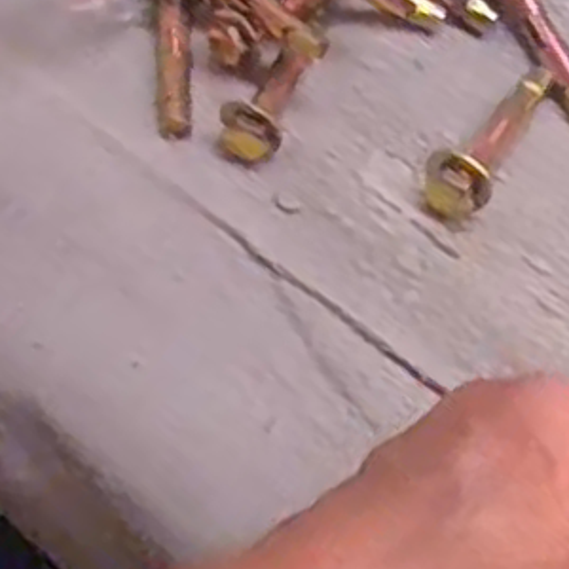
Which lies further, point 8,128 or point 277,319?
point 8,128

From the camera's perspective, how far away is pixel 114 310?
0.315m

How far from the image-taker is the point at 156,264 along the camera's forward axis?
32.2 cm

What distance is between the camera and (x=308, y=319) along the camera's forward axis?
0.315 metres

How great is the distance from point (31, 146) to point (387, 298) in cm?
11.8

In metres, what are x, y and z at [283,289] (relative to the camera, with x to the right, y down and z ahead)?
(0.000, 0.001, 0.319)

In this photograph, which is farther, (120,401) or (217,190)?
(217,190)

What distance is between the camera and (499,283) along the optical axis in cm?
32.6

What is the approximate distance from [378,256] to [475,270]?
2.7 centimetres

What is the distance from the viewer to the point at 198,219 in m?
0.333

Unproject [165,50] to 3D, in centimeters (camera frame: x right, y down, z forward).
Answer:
(-3.8, -7.5, 36.3)

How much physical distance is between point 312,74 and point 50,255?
0.343ft

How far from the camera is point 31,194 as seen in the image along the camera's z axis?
337mm

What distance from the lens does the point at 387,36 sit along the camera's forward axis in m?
0.375

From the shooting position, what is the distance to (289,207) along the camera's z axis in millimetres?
337

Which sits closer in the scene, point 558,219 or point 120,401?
point 120,401

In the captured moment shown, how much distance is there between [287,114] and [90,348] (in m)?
0.099

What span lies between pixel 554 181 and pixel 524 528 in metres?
0.153

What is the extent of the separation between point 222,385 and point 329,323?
0.034m

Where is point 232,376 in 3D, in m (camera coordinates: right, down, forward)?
(-0.014, 0.024, 0.308)

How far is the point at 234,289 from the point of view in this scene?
0.318 m
